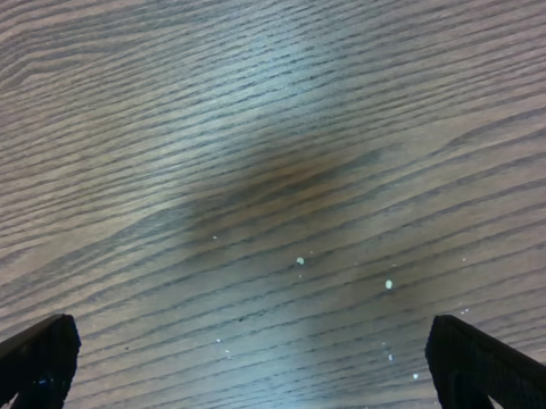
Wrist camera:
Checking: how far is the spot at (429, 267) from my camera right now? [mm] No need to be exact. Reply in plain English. 186 millimetres or so.
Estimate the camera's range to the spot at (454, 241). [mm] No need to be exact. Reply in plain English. Close to 183 millimetres.
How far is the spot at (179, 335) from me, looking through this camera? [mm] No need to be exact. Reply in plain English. About 194 millimetres.
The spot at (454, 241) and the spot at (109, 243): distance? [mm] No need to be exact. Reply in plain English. Close to 172 millimetres.
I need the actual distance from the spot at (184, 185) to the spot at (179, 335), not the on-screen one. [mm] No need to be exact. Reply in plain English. About 81 millimetres apart.
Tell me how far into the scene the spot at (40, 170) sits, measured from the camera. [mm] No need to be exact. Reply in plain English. About 179 millimetres from the camera.
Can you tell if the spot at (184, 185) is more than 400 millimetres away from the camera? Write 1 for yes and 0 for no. 0
